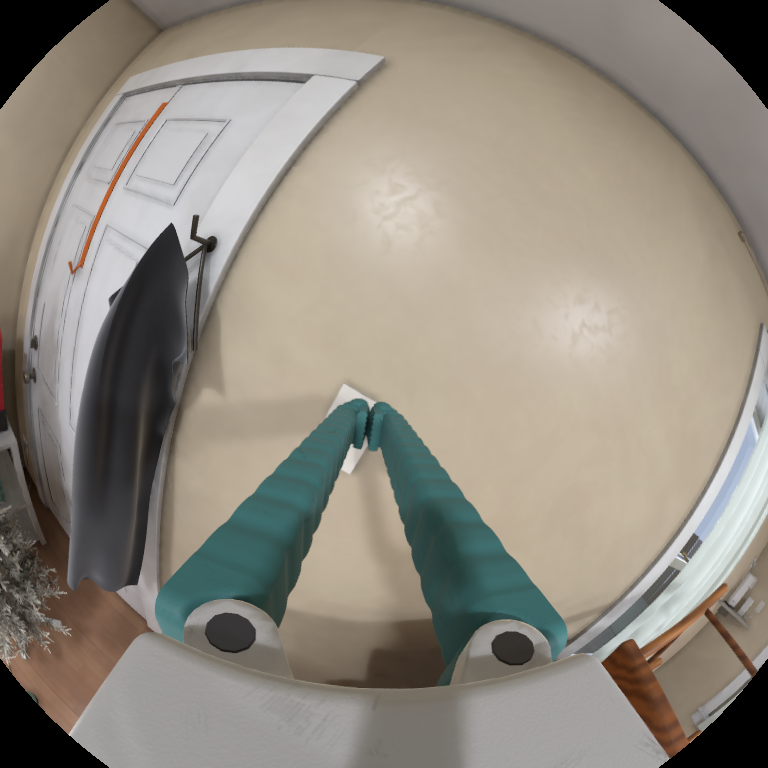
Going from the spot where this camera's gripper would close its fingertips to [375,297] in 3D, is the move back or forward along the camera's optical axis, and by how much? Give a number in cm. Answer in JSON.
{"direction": "forward", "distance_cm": 6.3}

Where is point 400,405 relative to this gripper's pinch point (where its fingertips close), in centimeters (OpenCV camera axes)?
(3.9, -1.3, 8.3)

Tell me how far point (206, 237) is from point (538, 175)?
526 millimetres

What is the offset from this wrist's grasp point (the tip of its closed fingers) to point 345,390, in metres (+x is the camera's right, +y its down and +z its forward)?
(-0.035, -0.033, 0.080)

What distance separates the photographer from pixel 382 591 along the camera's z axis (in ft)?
1.463

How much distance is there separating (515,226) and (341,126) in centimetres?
31.6

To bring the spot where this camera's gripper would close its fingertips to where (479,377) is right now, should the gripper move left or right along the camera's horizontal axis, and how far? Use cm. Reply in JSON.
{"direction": "right", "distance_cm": 14.5}

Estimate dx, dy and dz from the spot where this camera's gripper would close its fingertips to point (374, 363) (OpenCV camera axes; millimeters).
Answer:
(4, -69, 77)

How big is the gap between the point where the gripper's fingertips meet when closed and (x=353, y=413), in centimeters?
4.1

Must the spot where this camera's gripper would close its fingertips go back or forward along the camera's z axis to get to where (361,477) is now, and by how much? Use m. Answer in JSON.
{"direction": "forward", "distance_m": 0.106}

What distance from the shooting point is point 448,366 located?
369 mm

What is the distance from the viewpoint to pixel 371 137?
32.0 cm

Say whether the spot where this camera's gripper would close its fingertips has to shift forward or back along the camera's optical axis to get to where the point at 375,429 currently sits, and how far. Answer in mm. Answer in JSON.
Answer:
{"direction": "back", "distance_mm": 33}

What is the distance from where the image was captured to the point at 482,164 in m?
0.314

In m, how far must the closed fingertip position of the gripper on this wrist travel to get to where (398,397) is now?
0.092

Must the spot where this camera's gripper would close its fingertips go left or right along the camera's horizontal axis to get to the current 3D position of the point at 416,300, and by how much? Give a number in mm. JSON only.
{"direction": "right", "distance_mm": 59}

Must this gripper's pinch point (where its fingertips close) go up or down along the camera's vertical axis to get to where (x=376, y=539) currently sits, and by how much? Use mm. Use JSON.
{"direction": "down", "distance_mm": 216}

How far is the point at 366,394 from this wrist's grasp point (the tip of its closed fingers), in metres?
0.089

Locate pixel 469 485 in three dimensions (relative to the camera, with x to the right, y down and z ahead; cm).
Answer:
(12.8, 15.2, 39.4)

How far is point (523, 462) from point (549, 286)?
260mm
